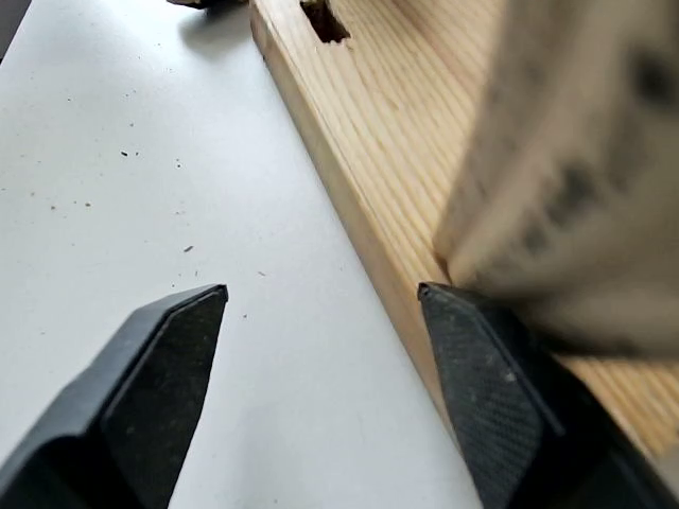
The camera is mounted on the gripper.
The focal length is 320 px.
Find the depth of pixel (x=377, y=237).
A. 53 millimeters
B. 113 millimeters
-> B
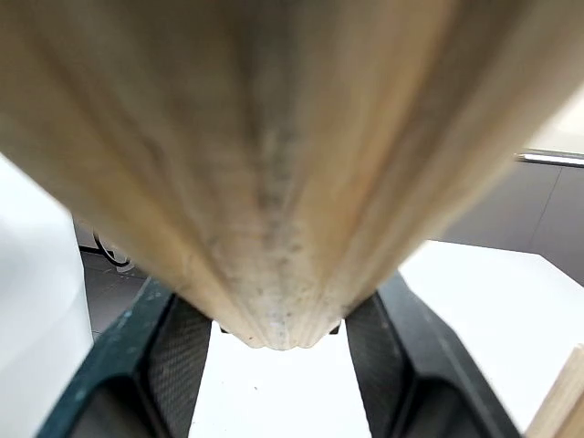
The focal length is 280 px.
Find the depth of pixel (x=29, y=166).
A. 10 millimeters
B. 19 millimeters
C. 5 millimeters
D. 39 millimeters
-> D
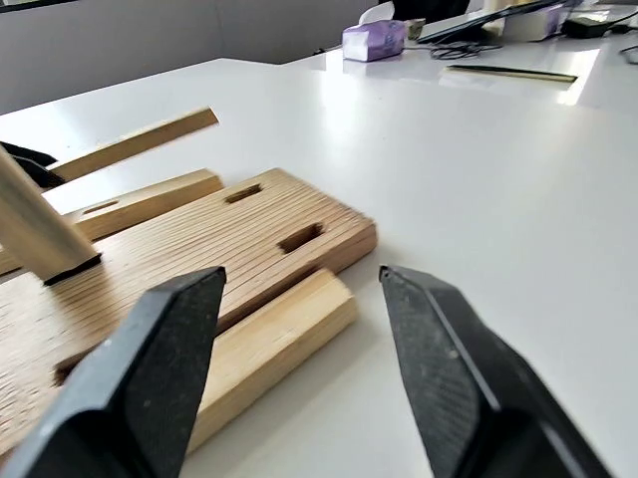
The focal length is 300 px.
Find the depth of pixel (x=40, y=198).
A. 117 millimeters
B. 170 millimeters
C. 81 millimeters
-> B
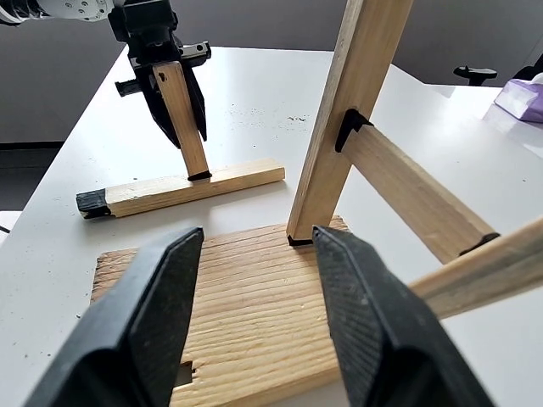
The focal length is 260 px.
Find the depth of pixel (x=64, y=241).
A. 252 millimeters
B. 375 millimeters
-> A
